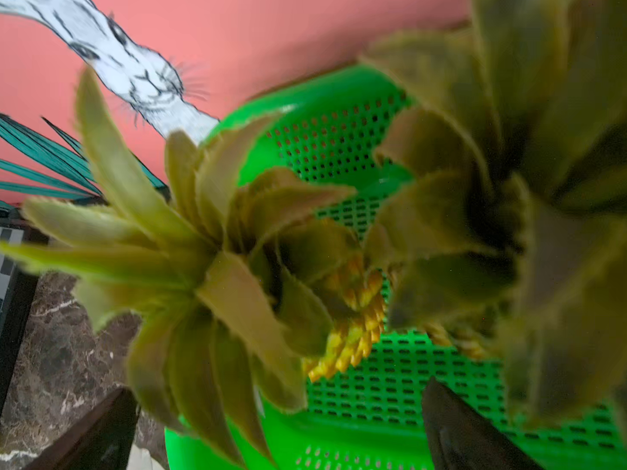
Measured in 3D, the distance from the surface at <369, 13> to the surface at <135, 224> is 17.1 centimetres.
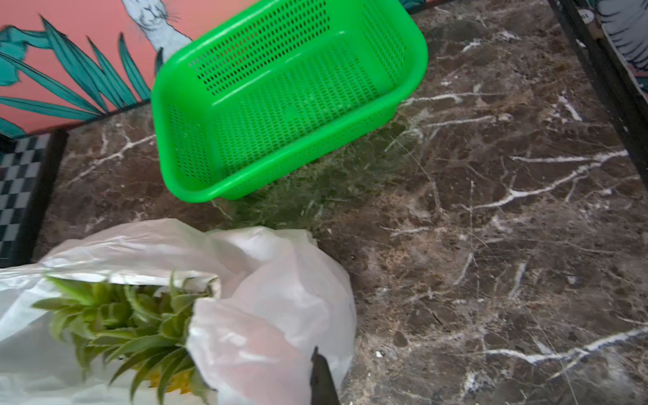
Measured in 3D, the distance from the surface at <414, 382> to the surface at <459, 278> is 12.4 centimetres.
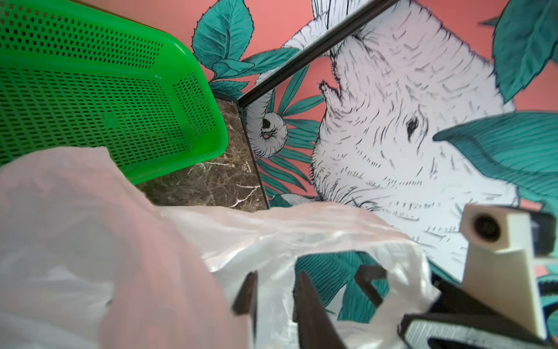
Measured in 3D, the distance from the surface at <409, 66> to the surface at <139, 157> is 68.0 centimetres.
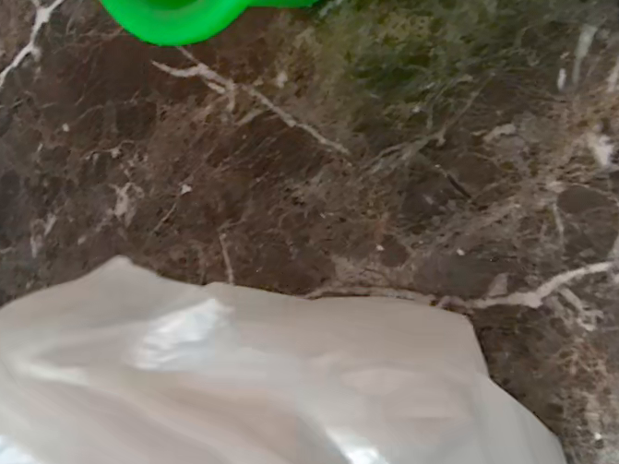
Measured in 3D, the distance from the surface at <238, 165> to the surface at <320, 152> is 6.3 centimetres.
